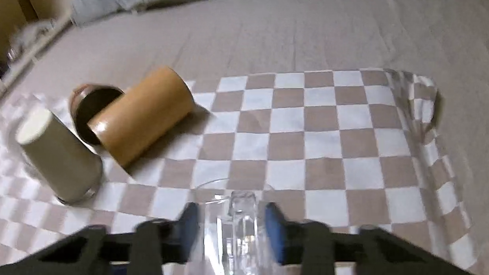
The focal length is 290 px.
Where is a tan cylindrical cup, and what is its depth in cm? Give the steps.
Position in the image: (141, 116)
Endpoints: (125, 93), (161, 135)
Apparent size = sqrt((161 - 125)^2 + (135 - 93)^2) = 55 px
Physical size ≈ 6.4 cm
Depth = focal length * physical size / apparent size = 290 * 6.4 / 55 = 33.7 cm
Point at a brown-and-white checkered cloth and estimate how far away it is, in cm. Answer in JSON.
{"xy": [348, 148], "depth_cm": 28.8}
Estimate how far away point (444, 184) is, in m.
0.295
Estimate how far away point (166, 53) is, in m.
0.656
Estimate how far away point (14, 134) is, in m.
0.338
